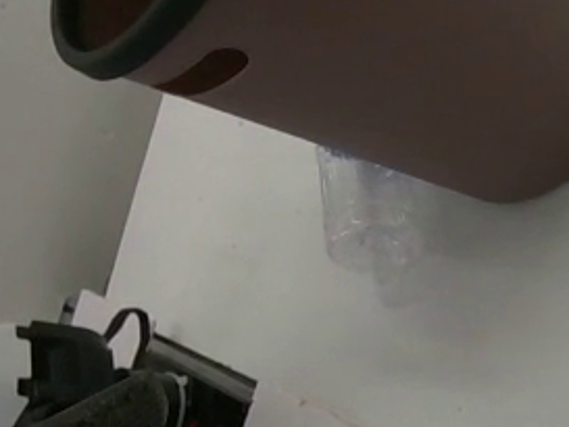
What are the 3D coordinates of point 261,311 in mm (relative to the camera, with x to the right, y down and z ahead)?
(-17, 79, 663)

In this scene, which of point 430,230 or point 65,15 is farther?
point 430,230

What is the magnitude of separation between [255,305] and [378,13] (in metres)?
0.384

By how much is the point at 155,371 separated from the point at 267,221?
18.4cm

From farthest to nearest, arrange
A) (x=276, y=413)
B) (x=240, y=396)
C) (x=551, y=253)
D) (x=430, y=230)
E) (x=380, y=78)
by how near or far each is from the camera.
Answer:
(x=240, y=396), (x=276, y=413), (x=430, y=230), (x=551, y=253), (x=380, y=78)

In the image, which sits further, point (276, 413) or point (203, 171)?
point (203, 171)

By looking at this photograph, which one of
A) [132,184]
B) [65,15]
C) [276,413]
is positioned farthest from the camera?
[132,184]

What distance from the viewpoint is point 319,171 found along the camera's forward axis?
25.13 inches

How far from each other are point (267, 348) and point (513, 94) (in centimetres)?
33.2

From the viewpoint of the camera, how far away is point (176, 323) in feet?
2.527

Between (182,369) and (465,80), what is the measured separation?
1.462ft

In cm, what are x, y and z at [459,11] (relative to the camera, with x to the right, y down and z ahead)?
(7.2, -8.2, 33.8)

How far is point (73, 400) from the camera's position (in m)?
0.615

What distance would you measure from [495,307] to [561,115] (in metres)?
0.123

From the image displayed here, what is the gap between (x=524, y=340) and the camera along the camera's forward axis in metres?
0.436

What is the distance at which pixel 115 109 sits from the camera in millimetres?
1003

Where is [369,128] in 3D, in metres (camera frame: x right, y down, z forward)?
(0.040, -0.039, 0.379)

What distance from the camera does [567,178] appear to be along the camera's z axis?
1.420 ft

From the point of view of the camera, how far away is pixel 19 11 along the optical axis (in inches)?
36.84

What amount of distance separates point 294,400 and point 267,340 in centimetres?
6.8

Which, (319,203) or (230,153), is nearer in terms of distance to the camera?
(319,203)

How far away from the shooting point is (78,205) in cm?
99.3

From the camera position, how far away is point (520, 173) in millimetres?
425
